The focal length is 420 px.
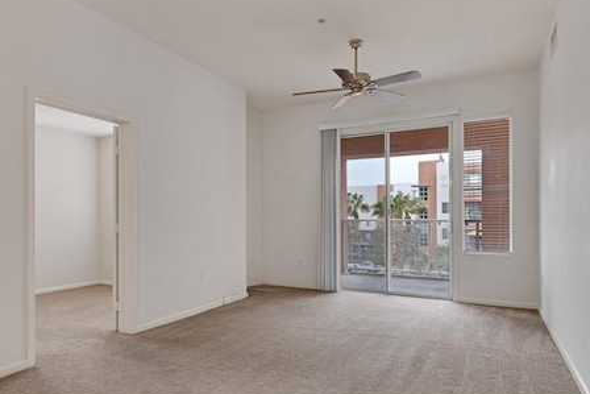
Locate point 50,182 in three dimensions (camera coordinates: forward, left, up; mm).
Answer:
(6642, 3873, 225)

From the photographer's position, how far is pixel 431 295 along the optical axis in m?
5.74

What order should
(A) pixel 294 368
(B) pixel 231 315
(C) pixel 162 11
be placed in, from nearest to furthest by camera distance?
(A) pixel 294 368 → (C) pixel 162 11 → (B) pixel 231 315

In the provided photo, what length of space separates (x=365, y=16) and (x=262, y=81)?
208 cm

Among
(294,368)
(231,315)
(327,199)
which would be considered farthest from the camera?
(327,199)

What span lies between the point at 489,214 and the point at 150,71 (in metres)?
4.44

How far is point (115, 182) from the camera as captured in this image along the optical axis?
13.8 feet

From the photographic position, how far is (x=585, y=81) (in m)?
2.56

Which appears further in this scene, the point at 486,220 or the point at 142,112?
the point at 486,220

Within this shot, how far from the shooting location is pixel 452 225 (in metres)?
5.62

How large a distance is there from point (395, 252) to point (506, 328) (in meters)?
2.08

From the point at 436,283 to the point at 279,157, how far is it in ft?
10.4

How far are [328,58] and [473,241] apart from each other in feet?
9.90

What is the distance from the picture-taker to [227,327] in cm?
427

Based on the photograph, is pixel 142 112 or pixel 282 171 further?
pixel 282 171

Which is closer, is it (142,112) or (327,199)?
(142,112)

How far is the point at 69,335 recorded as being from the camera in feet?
13.2

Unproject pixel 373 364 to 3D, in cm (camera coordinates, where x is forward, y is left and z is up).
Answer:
(322, -61, -130)

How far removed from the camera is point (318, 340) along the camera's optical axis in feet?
12.5

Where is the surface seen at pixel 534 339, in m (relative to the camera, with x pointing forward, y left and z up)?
(3.82, -2.20, -1.31)

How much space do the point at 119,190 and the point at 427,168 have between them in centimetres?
400

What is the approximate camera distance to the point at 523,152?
5.20m

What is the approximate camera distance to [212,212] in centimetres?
523
